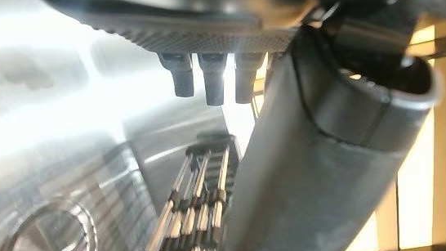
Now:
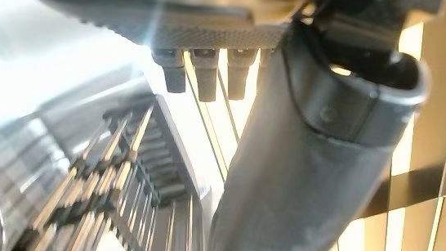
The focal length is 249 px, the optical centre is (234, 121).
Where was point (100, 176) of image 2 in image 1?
[195, 211]
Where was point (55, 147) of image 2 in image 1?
[138, 173]
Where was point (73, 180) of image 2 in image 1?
[171, 212]
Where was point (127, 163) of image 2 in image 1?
[219, 202]
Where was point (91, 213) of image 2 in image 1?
[198, 248]
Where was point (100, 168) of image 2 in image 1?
[194, 203]
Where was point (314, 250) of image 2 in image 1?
on the gripper
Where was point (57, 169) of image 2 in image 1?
[138, 194]
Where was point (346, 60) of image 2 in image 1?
on the gripper
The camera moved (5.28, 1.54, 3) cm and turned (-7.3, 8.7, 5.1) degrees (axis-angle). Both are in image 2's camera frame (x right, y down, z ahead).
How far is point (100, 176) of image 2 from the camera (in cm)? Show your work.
In image 1: (195, 211)
Lens distortion: small
Corrected for the turn = (195, 211) rotated by (7.3, -8.7, -5.1) degrees = (164, 184)
Disparity in x = 164 - 100 = 64 px
Pixels from centre = 164 - 234 = -70 px
Depth = (focal length * move right - pixels from centre * move ahead) / disparity = (249 * 5.28 - (-70) * 3) / 64 = (1314.72 - (-210)) / 64 = 1524.72 / 64 = 23.8 cm
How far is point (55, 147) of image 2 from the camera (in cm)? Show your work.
In image 1: (138, 173)
Lens distortion: small
Corrected for the turn = (138, 173) rotated by (7.3, -8.7, -5.1) degrees = (98, 154)
Disparity in x = 98 - 55 = 43 px
Pixels from centre = 98 - 234 = -136 px
Depth = (focal length * move right - pixels from centre * move ahead) / disparity = (249 * 5.28 - (-136) * 3) / 43 = (1314.72 - (-408)) / 43 = 1722.72 / 43 = 40.1 cm
